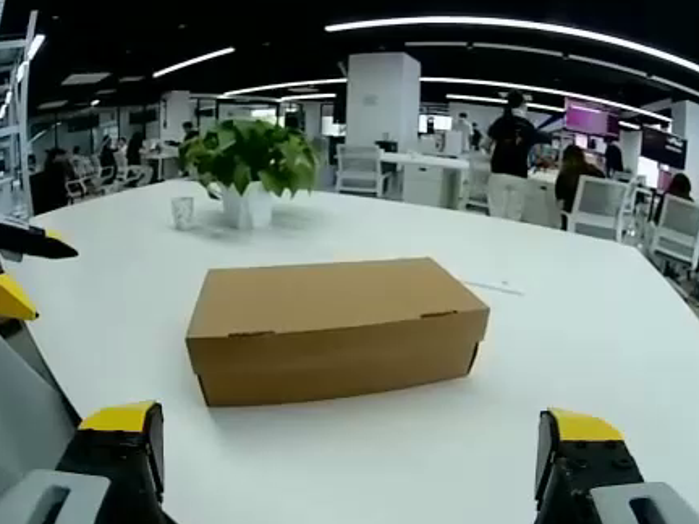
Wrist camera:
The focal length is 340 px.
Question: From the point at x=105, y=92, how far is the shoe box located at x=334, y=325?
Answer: Approximately 688.3 cm

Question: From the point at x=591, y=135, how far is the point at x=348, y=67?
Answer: Approximately 413.1 cm

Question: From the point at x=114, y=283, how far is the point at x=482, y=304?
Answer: Approximately 62.5 cm

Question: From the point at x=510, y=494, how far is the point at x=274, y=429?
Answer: Approximately 22.1 cm

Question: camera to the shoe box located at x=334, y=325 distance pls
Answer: Approximately 30.0 cm

